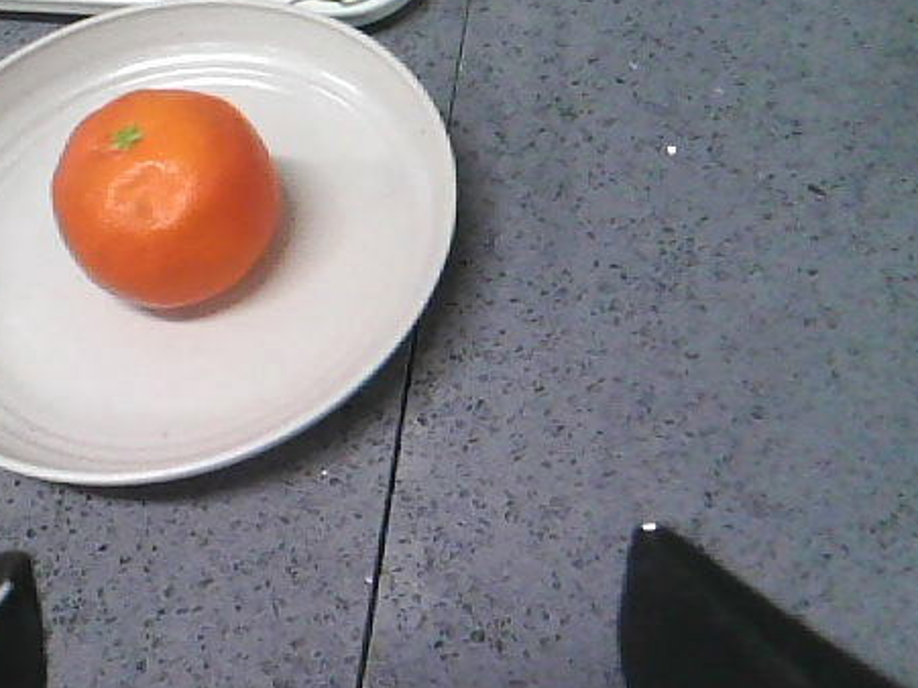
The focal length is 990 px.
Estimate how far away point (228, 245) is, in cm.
29.8
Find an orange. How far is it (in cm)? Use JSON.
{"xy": [163, 176], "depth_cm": 28.9}
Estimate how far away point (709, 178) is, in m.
0.327
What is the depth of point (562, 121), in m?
0.350
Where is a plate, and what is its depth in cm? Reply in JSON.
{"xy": [51, 379], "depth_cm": 32.3}
